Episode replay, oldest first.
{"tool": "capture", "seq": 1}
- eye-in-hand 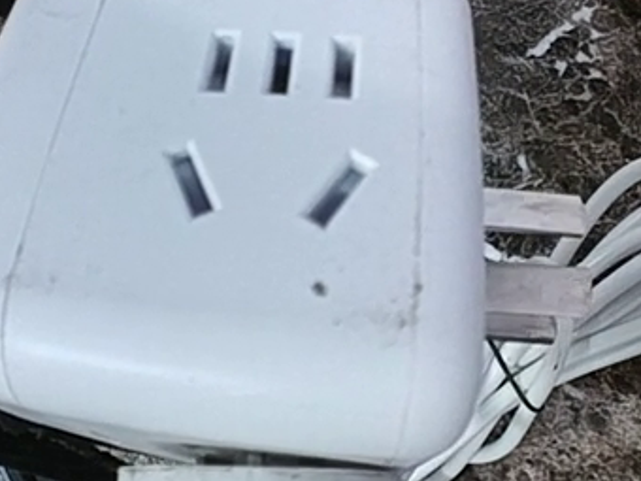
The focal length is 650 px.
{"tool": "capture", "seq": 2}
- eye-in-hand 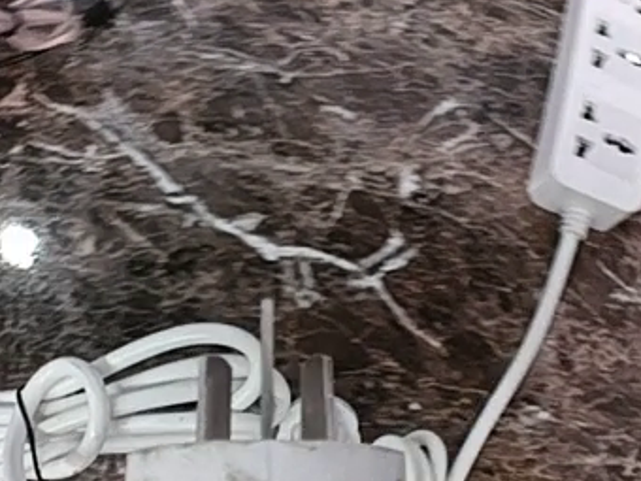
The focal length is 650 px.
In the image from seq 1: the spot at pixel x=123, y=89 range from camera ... 6.2 cm.
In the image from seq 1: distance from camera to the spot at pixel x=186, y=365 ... 5.2 cm.
